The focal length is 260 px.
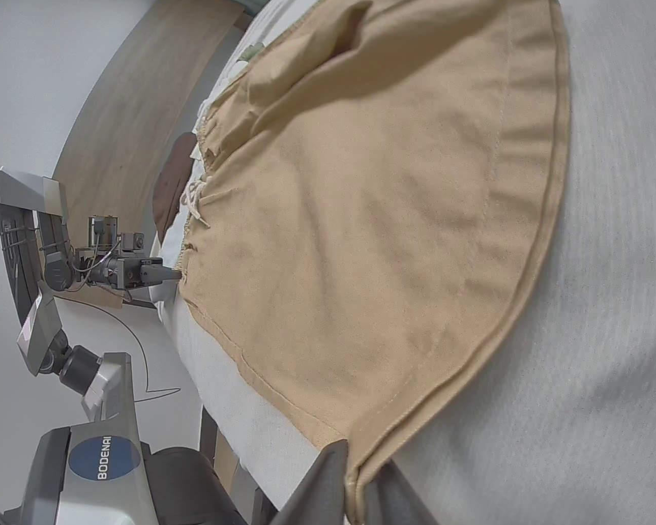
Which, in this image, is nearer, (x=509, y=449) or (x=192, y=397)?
(x=509, y=449)

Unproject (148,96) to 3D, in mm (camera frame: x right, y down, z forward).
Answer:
(-719, -682, 878)

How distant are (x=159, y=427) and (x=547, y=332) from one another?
1460 millimetres

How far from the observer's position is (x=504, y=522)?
4.6cm

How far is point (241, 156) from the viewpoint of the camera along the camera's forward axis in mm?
270

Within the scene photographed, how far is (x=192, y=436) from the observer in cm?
107.1

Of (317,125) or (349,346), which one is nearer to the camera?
(349,346)

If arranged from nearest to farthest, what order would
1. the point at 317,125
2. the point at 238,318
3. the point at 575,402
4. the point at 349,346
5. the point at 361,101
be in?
the point at 575,402, the point at 349,346, the point at 361,101, the point at 317,125, the point at 238,318

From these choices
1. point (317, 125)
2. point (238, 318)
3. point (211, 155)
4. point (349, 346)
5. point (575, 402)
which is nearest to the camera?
point (575, 402)

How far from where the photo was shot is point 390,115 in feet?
0.43

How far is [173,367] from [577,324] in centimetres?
136.0

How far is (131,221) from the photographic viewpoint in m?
0.88

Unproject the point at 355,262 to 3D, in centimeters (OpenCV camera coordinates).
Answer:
(1.3, 0.0, 12.4)

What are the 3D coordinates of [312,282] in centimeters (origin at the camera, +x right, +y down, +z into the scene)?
(-0.8, 1.1, 14.5)

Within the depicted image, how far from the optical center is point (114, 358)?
15.96 inches

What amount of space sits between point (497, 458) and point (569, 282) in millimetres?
58

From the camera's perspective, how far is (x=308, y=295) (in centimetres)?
14.6

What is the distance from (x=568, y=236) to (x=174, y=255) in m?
0.56

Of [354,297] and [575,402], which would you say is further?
[354,297]

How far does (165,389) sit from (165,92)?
1.27 meters

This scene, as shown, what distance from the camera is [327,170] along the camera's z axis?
0.16 metres

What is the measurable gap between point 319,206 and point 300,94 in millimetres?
105

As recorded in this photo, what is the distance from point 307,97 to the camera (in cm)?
19.0
